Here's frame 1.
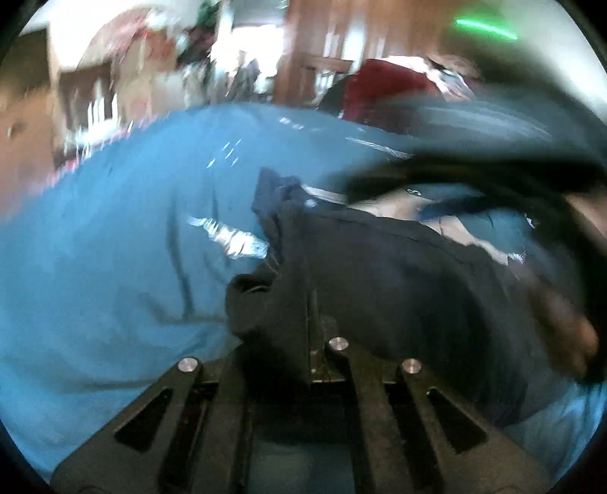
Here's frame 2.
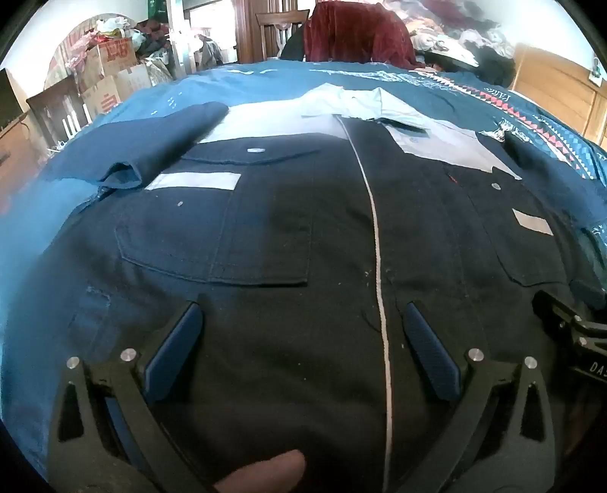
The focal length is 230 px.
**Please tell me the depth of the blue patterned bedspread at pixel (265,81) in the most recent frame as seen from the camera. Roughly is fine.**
That's 439 millimeters.

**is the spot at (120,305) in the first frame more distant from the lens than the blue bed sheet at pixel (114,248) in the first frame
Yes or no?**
No

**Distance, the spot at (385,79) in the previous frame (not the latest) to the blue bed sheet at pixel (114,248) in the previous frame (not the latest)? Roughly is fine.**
Around 1459 millimeters.

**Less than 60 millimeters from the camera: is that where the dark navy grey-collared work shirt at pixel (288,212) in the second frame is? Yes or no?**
No

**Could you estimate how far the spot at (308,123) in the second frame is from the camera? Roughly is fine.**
I'd estimate 249 millimeters.

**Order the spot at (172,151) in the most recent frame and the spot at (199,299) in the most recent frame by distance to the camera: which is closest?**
The nearer one is the spot at (199,299) in the most recent frame.

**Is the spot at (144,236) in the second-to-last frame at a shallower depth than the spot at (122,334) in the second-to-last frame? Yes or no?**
No

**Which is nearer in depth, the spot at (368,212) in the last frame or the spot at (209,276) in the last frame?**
the spot at (209,276) in the last frame

